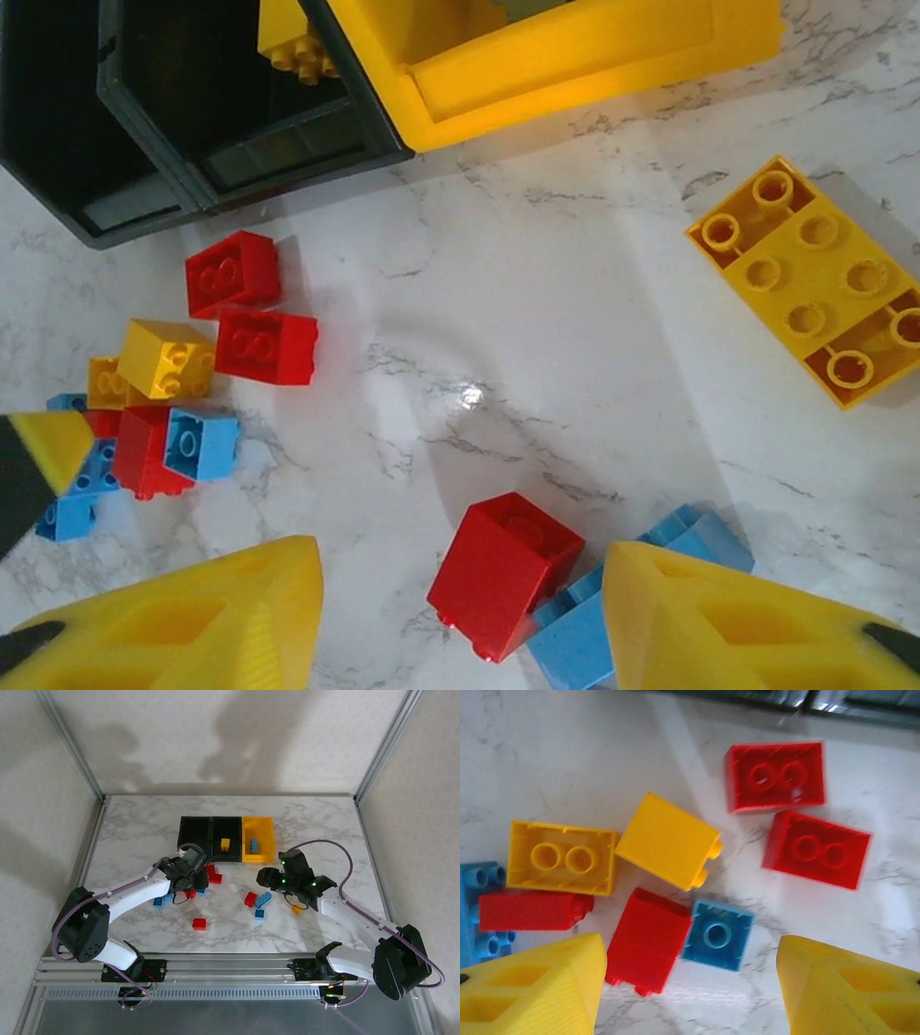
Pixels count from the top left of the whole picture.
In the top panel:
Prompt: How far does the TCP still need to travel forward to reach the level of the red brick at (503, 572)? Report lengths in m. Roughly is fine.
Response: 0.06

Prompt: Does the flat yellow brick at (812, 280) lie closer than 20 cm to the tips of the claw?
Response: Yes

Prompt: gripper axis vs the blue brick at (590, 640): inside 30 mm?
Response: No

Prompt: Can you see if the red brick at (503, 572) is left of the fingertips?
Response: No

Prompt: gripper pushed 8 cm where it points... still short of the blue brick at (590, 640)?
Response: No

